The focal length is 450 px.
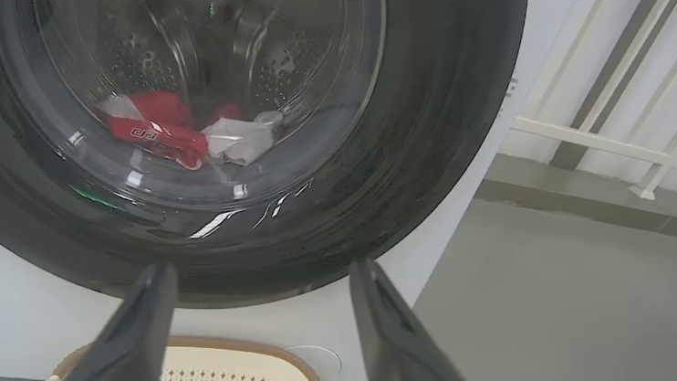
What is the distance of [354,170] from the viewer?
1.340 feet

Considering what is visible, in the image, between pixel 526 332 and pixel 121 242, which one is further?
pixel 526 332

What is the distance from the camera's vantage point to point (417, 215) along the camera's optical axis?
15.86 inches

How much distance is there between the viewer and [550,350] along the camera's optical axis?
95.1 centimetres

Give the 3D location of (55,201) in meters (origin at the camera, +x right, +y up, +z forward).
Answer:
(-0.253, -0.009, 0.369)

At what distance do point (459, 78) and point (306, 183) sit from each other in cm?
15.6

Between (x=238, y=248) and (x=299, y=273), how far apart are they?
64 millimetres

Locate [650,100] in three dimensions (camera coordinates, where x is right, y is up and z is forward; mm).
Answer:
(922, 266, 1454)

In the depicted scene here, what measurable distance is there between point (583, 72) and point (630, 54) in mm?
119

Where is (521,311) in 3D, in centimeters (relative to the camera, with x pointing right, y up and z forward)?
(40.5, -27.1, 102.9)

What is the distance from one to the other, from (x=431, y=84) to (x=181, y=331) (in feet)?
1.20

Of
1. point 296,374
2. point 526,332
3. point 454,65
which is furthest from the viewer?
point 526,332

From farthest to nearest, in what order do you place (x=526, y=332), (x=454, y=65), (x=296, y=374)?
(x=526, y=332) > (x=296, y=374) > (x=454, y=65)

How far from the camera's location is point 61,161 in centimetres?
37.2

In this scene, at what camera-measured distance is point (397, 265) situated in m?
0.47

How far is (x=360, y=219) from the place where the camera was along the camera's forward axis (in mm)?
416

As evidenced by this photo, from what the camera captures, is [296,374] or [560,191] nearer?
[296,374]

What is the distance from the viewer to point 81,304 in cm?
42.8

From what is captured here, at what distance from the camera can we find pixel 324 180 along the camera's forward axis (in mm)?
417

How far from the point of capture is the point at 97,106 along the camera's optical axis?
0.39m

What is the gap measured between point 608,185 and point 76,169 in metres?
1.62

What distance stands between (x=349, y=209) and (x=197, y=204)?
0.477 feet

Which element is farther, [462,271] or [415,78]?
[462,271]
